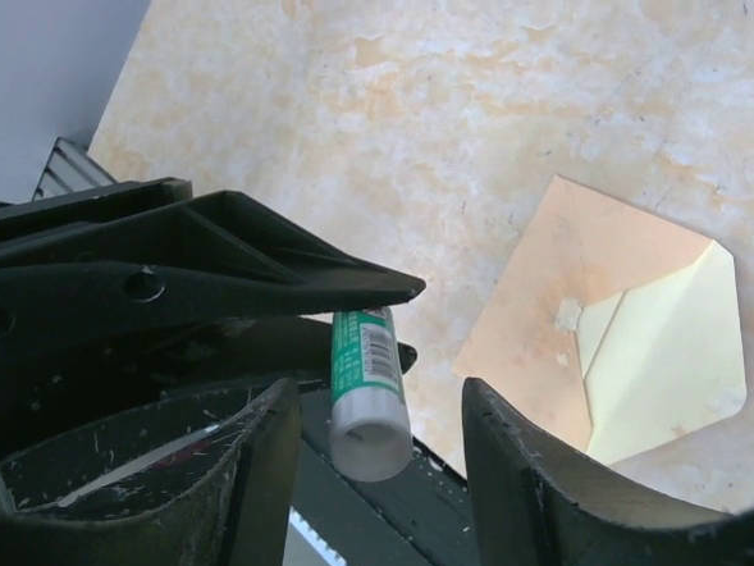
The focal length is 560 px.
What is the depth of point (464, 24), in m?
0.436
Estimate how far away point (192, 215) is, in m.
0.177
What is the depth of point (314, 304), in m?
0.161
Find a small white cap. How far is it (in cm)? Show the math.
Pixel: (370, 441)
Edge pixels: (371, 387), (371, 480)
Apparent size = 480 - 387 = 93 px
Real size ≈ 2.2 cm
Distance from the camera = focal length × real size / apparent size = 560 × 2.2 / 93 = 13.2 cm
